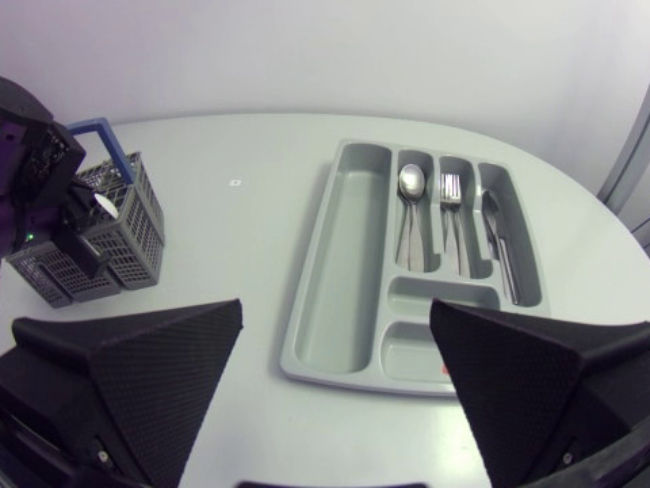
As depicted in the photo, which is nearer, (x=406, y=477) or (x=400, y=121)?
(x=406, y=477)

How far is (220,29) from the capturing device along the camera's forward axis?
1.710ft

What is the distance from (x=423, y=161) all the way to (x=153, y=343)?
46.8cm

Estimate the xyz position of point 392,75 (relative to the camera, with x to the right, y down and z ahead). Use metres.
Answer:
(0.141, -0.359, 0.577)

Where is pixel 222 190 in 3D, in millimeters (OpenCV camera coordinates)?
(-168, -86, 482)

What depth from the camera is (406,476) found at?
0.718ft

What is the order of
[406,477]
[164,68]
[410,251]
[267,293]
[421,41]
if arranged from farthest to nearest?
[164,68], [421,41], [410,251], [267,293], [406,477]

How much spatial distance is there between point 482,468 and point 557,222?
41.6 cm

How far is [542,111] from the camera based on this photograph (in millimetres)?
563

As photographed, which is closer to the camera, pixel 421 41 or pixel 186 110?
pixel 421 41

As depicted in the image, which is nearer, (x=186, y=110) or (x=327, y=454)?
(x=327, y=454)

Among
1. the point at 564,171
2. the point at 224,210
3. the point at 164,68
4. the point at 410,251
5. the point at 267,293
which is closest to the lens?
the point at 267,293

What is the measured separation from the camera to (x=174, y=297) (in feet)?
1.153

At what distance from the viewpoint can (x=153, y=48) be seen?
0.548 metres

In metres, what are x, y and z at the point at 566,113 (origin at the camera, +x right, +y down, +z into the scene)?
(0.606, -0.323, 0.545)

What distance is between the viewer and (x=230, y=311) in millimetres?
94

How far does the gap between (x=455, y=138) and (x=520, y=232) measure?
310mm

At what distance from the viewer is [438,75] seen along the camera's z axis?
0.559 metres

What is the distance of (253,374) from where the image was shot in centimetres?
29.2

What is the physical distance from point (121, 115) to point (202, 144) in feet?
1.286

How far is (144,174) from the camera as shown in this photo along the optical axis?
1.157ft

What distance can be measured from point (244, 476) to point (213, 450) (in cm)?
4.0

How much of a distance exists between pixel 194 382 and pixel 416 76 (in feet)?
2.221
